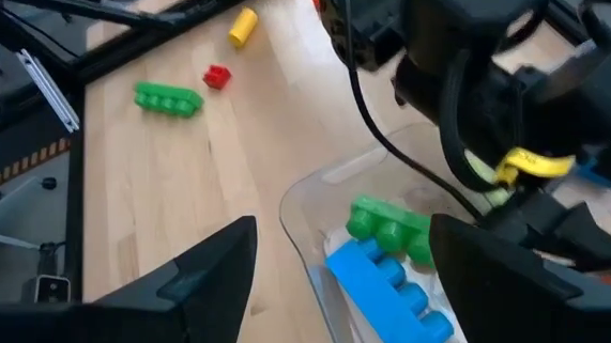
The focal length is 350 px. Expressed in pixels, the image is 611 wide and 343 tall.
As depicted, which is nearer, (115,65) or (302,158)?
(302,158)

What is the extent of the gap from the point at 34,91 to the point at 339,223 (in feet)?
2.556

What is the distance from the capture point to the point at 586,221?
191 millimetres

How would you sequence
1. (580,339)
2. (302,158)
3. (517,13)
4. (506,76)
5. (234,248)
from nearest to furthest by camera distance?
(580,339)
(234,248)
(517,13)
(506,76)
(302,158)

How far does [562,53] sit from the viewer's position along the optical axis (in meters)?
0.412

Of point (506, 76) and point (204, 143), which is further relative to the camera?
point (204, 143)

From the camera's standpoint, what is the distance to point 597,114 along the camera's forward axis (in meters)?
0.164

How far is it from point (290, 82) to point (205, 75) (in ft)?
0.497

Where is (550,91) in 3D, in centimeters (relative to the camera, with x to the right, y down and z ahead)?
(13.2, -4.3, 18.4)

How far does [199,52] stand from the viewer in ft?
2.117

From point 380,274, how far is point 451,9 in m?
0.246

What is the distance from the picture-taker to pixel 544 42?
1.401 feet

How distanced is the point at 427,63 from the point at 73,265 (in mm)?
546

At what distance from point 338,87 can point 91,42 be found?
2.096 ft

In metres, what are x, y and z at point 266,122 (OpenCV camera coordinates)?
(-0.057, -0.072, 0.513)

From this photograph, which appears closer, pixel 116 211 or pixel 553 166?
pixel 553 166

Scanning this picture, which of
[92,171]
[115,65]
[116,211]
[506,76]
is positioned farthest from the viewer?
[115,65]

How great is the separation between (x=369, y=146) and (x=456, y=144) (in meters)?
0.240

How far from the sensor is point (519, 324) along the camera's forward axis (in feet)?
0.219

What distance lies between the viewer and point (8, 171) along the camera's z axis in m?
2.173

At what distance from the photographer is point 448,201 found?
37.9cm

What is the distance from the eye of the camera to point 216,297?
0.072 metres

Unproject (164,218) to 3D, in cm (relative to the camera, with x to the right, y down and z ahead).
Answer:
(-20.0, 6.7, 49.2)
